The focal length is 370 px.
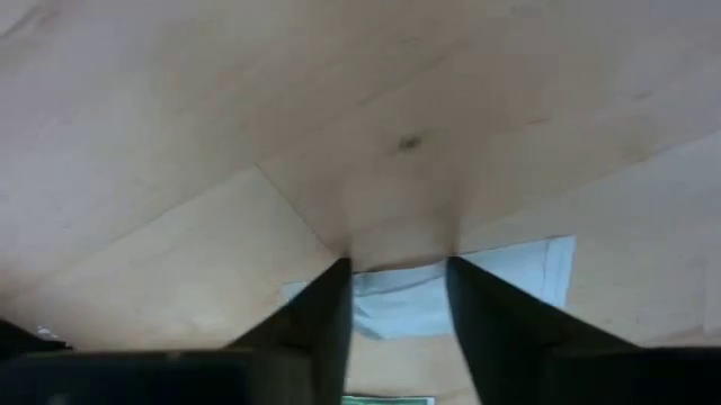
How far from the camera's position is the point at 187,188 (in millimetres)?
89

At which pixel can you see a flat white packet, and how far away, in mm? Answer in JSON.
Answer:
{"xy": [401, 298], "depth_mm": 114}

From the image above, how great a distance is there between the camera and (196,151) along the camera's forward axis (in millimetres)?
83

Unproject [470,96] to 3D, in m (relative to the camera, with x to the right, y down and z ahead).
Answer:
(0.023, -0.023, 0.077)

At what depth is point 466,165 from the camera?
0.088 m

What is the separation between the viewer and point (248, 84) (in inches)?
2.93

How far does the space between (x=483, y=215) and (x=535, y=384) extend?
46 mm

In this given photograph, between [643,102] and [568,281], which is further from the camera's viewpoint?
[568,281]

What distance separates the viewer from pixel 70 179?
3.41 inches

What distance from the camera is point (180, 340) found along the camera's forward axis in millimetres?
127

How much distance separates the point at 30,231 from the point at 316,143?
0.265 ft

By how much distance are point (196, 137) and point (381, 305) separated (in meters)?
0.072

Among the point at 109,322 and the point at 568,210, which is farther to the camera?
the point at 109,322

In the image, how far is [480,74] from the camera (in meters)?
0.075

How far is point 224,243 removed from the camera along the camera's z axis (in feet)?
0.327

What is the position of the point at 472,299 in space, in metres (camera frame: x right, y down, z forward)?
(0.025, 0.022, 0.085)

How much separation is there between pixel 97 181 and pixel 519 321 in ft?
0.324

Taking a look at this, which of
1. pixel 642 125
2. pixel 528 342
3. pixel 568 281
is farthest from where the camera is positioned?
pixel 568 281
